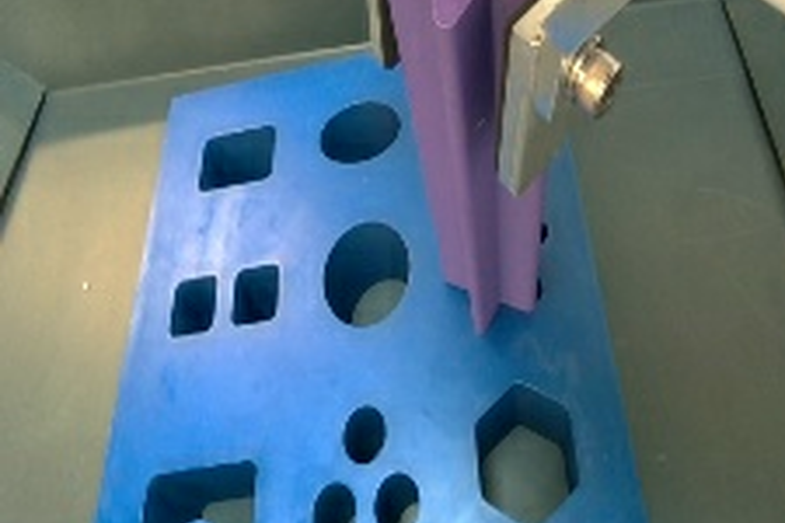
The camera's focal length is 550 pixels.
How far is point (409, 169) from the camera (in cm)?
28.8
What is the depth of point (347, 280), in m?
0.296
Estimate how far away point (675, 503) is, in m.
0.252
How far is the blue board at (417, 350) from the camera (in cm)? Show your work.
Physical size ≈ 22.6 cm
Edge pixels: (130, 350), (608, 350)
Apparent size = 608 - 130 = 478 px
Distance = focal length × physical size / apparent size = 550 × 22.6 / 478 = 26.0 cm
